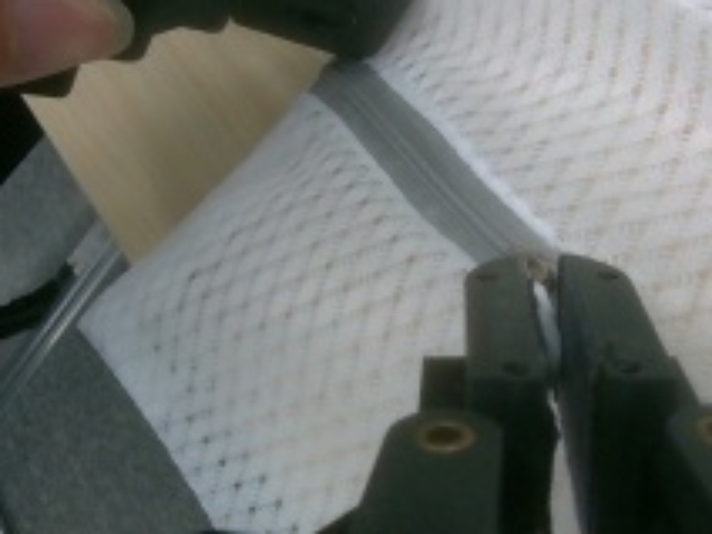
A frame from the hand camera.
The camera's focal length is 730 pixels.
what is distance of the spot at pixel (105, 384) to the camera 117.3 cm
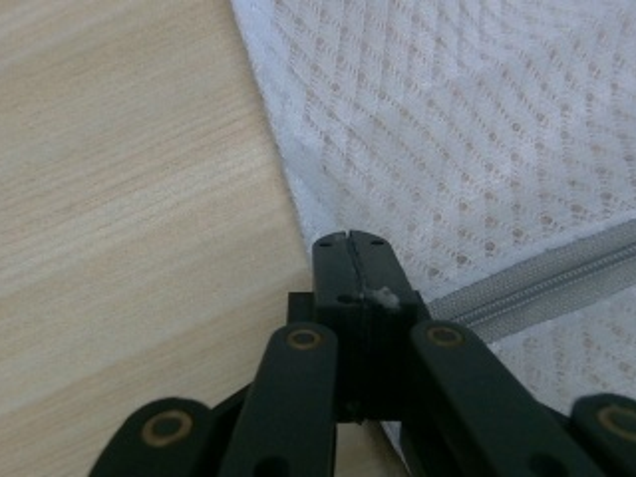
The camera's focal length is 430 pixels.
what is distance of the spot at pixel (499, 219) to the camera 11.7 cm
